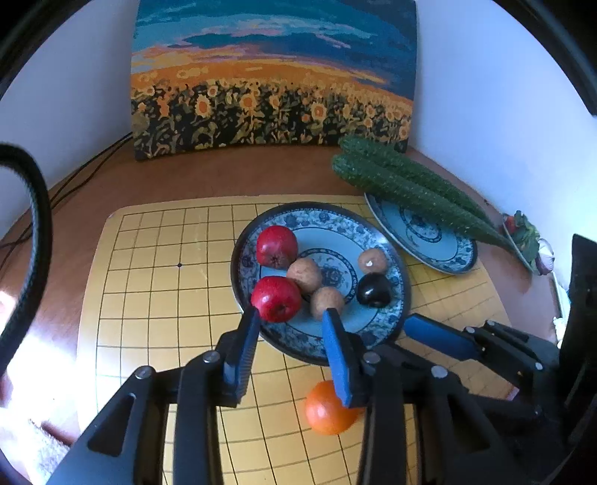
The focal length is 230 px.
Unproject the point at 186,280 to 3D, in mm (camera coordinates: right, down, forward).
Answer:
(-79, 20, 165)

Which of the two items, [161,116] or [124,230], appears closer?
[124,230]

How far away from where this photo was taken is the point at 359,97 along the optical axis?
0.305m

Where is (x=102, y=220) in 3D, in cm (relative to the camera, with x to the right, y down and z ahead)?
(-20.4, -3.7, 18.7)

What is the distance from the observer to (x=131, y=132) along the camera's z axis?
26.4 centimetres

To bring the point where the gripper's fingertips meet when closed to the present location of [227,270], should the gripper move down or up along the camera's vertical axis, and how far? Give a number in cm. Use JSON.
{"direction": "up", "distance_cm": 2.2}

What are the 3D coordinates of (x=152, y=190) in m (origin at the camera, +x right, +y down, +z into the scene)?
(-0.157, -0.074, 0.223)

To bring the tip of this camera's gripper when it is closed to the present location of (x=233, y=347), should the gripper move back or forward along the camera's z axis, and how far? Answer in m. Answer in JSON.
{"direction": "back", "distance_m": 0.046}

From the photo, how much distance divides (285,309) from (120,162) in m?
0.318

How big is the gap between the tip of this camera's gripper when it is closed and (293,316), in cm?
1.4

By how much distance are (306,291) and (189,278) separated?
0.297 feet

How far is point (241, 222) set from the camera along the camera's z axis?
208 mm

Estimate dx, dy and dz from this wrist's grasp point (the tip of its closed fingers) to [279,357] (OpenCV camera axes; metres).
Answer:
(-0.006, 0.034, 0.013)

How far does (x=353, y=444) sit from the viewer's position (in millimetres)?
109

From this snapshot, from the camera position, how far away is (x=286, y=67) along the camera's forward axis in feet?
0.807

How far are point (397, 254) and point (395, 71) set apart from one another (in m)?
0.364

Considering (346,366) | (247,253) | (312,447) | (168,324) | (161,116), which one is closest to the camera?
(346,366)

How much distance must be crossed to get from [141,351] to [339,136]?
0.388m

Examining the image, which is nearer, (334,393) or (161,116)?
(334,393)

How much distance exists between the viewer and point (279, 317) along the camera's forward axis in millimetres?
137

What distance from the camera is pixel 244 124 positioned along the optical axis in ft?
0.922

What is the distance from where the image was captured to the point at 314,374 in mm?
139

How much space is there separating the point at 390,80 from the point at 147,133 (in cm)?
41.2

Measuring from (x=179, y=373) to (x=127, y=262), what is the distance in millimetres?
140

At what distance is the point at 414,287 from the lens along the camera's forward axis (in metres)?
0.197

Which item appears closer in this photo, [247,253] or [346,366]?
[346,366]

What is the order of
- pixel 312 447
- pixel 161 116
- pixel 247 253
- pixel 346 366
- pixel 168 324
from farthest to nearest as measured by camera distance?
1. pixel 161 116
2. pixel 247 253
3. pixel 168 324
4. pixel 312 447
5. pixel 346 366
